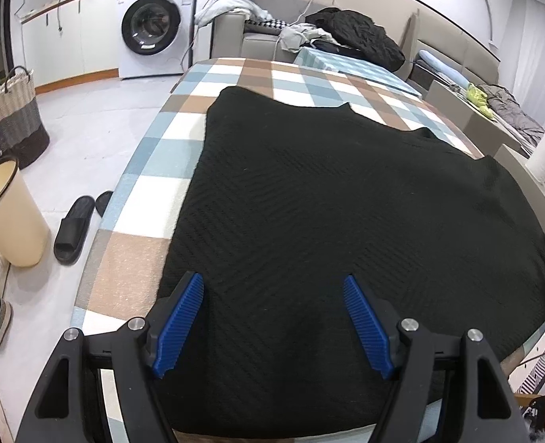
Query: How far does the washing machine @ (153, 25) lie from the point of view of this shot, in centimeters?
Result: 138.4
Query: Depth reading at pixel (411, 194), in centimeters?
Result: 24.7
Query: Need depth of pixel (450, 260) from the camera. Answer in centimeters.
Result: 19.3
Query: Distance between pixel (450, 260) and the checked tablecloth @ (153, 160) please
Answer in centimeters.
Result: 32.8
Query: What's the distance from my viewpoint to the black knit garment @ (338, 215), in centimeters?
Result: 20.2
Query: Kindly provide the distance between the black knit garment @ (338, 215) and the washing machine @ (153, 25). Answer in centimeters.
Result: 230.3
